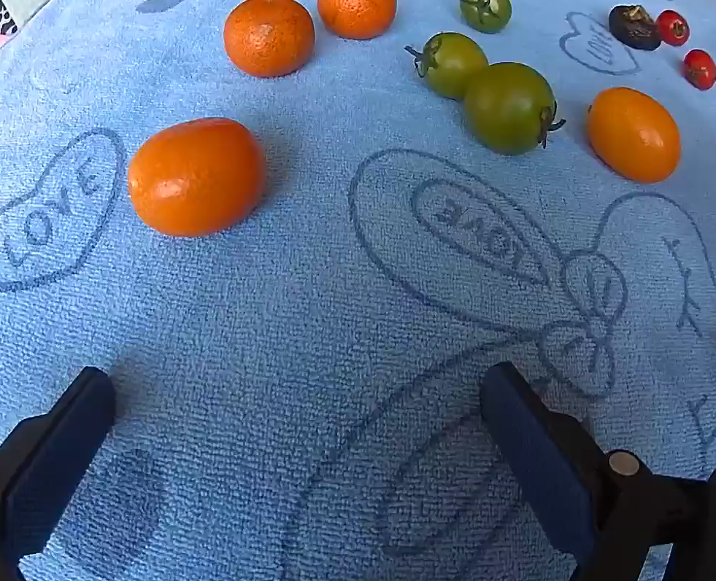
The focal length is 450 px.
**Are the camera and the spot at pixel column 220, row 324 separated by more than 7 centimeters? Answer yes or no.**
yes

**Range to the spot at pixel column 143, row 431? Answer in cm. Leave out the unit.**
10.1

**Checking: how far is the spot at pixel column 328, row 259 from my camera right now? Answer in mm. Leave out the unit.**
131

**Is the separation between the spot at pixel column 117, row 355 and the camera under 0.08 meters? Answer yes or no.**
no

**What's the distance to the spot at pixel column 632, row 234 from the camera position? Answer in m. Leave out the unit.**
0.147

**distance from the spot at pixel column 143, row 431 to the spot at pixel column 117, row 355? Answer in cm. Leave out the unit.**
2.4

